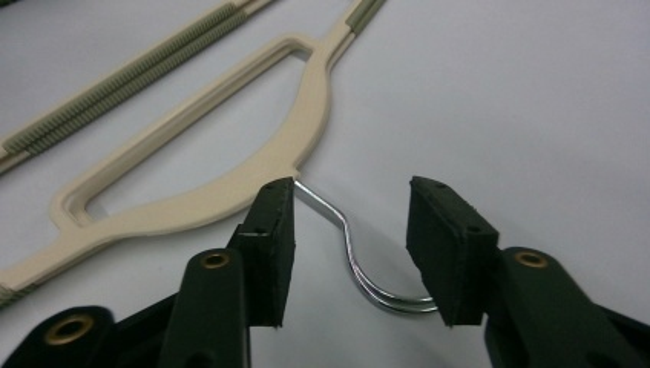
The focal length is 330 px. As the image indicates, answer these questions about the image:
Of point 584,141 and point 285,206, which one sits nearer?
point 285,206

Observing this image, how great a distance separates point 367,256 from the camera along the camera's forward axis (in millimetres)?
128

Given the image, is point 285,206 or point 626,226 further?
point 626,226

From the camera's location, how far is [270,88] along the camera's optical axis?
18.6 centimetres

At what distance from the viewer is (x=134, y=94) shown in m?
0.19

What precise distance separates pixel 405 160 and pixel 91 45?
0.23 metres

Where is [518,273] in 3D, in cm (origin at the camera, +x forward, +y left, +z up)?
(6.2, -3.7, -1.7)

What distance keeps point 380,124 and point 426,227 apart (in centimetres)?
8.8

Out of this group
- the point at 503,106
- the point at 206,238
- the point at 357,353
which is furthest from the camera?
the point at 503,106

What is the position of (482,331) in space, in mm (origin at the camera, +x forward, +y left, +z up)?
(109, -52, -49)

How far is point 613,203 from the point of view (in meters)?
0.13

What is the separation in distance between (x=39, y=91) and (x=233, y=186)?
15.6cm

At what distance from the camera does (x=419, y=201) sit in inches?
3.53

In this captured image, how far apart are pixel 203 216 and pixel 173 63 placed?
0.11 metres

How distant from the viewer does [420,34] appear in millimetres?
201

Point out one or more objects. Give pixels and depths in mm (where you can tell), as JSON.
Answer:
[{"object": "cream hanger", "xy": [253, 163]}, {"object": "shiny hook", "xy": [353, 261], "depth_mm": 126}, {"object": "sheet", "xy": [523, 100], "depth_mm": 164}]

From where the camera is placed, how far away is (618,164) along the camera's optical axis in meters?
0.14

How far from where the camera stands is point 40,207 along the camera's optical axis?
15.4cm
